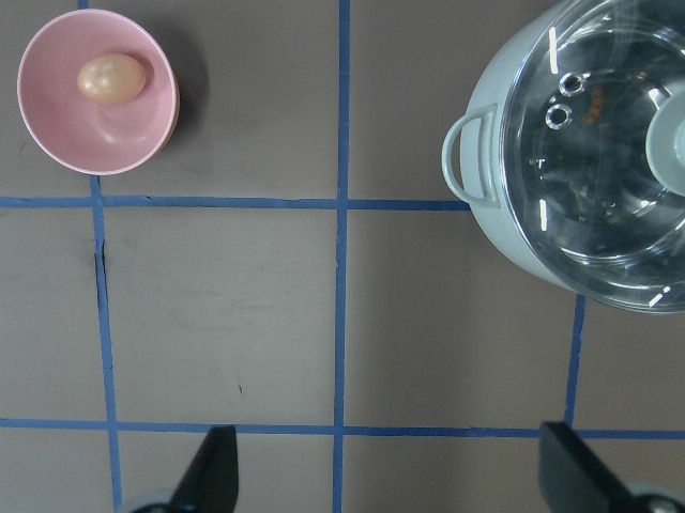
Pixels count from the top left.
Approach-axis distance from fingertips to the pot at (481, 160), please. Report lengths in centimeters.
~21.3 centimeters
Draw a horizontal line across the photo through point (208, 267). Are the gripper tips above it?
no
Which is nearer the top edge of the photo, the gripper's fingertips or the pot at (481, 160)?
the pot at (481, 160)
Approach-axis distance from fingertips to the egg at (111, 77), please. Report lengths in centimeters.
~29.7 centimeters
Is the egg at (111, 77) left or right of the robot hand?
left
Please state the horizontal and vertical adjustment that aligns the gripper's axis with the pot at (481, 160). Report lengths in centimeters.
right by 8.7 centimeters, then up by 10.7 centimeters
